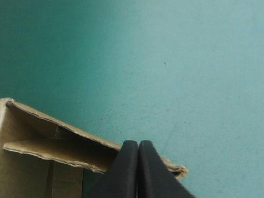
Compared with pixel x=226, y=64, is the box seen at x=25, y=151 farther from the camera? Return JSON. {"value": false}
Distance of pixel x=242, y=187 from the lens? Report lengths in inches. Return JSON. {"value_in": 11.2}
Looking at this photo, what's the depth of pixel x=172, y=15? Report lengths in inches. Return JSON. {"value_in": 14.6}
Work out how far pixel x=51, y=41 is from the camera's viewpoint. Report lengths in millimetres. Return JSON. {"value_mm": 363}
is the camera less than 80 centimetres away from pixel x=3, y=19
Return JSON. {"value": true}
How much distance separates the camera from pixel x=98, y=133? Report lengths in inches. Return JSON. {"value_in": 12.3}
